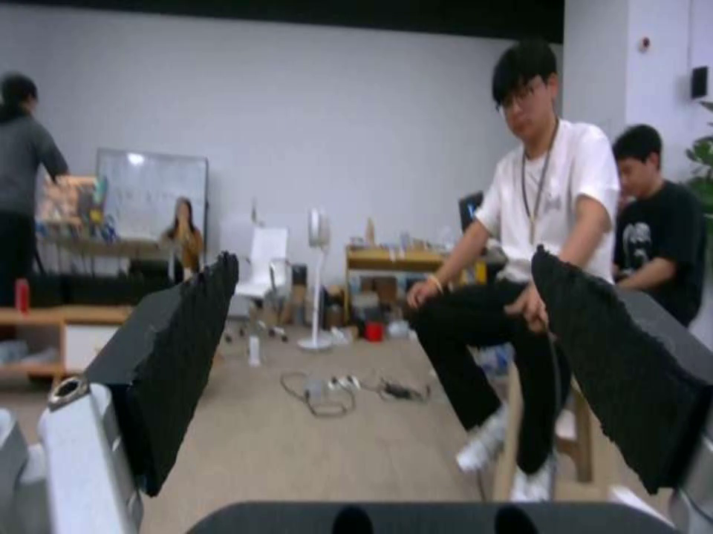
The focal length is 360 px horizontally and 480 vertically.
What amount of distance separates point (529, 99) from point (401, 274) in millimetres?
3836

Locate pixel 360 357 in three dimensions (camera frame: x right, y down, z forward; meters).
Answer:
(0.031, 0.597, 3.225)

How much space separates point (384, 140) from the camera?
533.9 centimetres

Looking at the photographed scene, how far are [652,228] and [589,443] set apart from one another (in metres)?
1.349

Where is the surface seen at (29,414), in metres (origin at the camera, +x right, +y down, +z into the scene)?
(-1.725, 0.578, 1.904)

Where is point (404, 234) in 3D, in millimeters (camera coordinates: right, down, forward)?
(619, -330, 4763)

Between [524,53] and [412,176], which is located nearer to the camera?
[524,53]

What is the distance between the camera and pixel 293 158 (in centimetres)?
533.1

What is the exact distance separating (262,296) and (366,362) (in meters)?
1.164

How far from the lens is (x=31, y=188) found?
286.4 cm

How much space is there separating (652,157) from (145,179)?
18.783ft

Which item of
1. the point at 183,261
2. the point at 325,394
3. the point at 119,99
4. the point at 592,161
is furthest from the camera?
the point at 119,99

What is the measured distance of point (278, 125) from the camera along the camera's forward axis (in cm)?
531.5

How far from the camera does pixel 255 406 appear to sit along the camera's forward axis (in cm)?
213.9

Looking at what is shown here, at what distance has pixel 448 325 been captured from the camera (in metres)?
1.351

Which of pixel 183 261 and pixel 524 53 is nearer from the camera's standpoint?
pixel 524 53

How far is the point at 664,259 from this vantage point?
1.834 metres

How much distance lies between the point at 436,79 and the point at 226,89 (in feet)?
10.109

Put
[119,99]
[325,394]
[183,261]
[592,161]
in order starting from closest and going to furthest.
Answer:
[592,161] → [325,394] → [183,261] → [119,99]

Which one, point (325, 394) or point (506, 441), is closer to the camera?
point (506, 441)

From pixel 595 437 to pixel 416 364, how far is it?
197.1 centimetres

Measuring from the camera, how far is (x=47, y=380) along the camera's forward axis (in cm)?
233.8

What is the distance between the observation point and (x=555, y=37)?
17.272 feet
